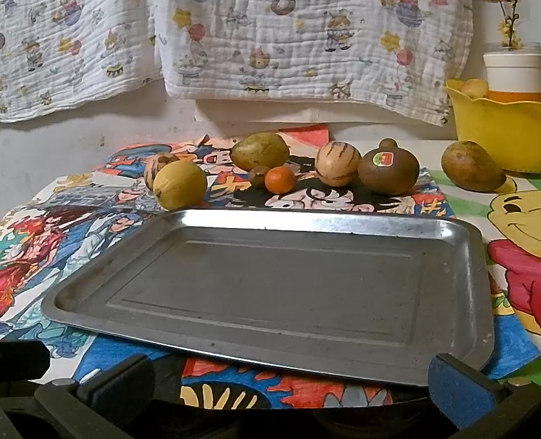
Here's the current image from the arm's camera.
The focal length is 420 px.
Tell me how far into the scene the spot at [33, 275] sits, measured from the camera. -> The camera is 14.4 inches from the spot at [33, 275].
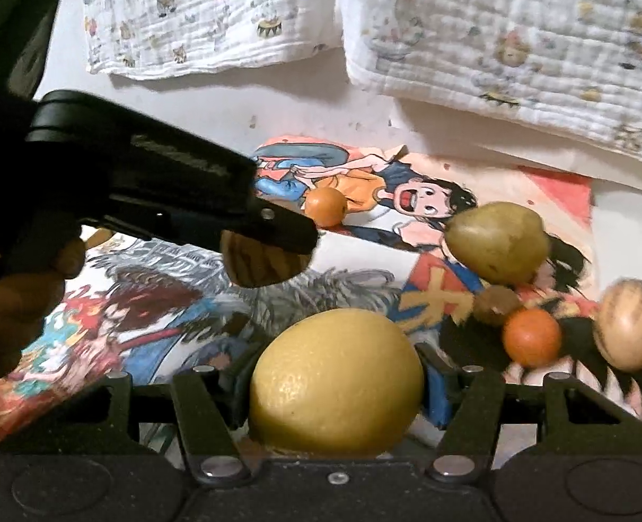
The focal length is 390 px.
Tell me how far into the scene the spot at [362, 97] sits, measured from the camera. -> The camera is 15.9 inches from the spot at [362, 97].
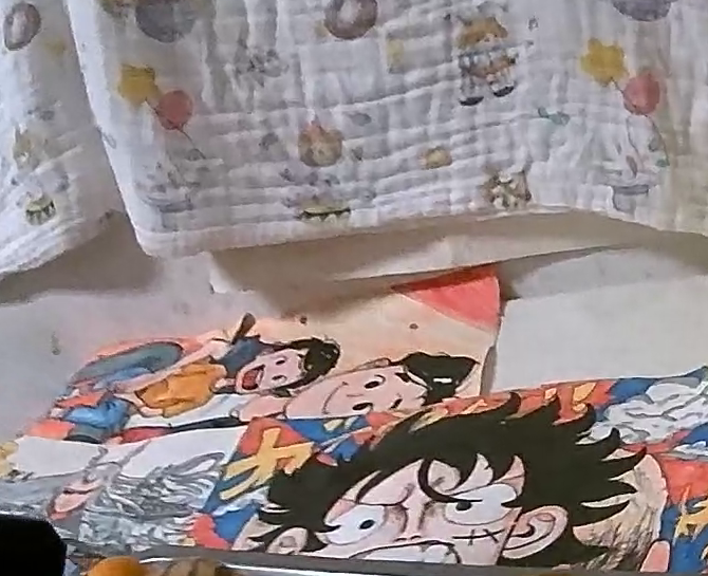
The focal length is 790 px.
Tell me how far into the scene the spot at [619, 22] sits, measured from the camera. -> The camera is 17.6 inches from the spot at [619, 22].
